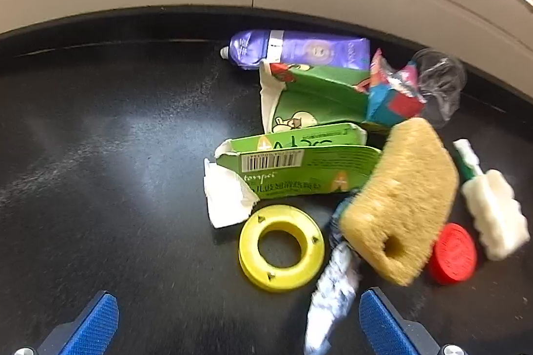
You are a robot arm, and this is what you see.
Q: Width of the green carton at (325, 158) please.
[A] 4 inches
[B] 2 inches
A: [B] 2 inches
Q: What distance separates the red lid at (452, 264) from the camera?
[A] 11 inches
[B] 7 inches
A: [B] 7 inches
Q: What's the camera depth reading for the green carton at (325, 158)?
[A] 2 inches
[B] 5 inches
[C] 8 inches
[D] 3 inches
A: [C] 8 inches
